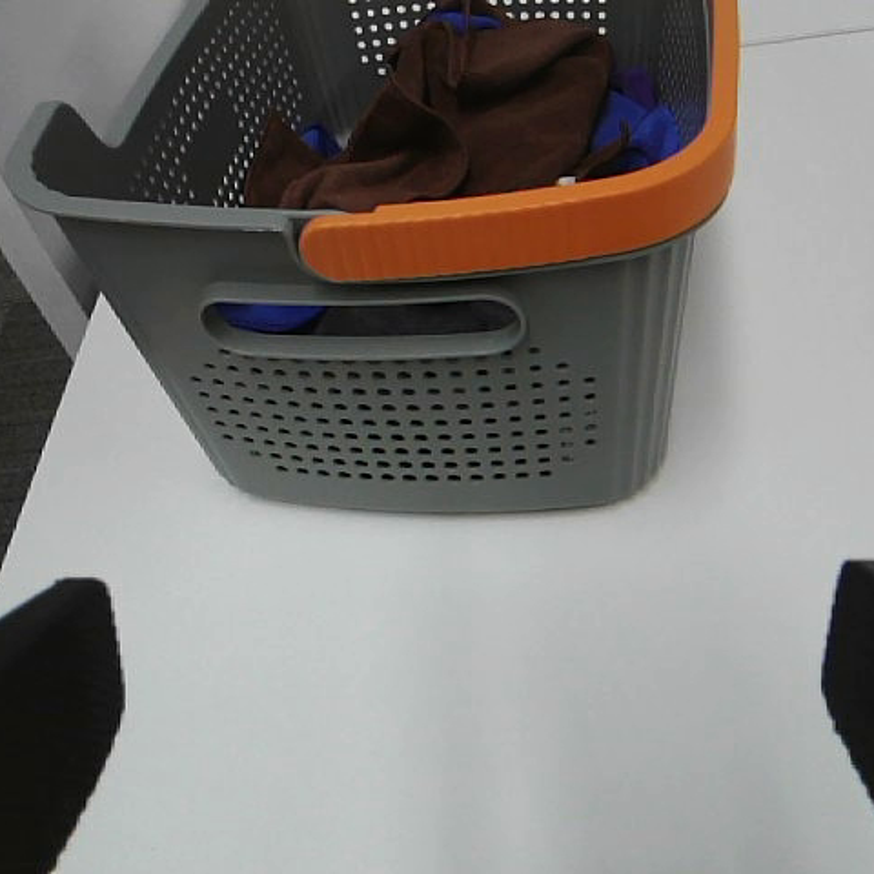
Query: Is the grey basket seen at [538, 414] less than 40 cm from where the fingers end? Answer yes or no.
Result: Yes.
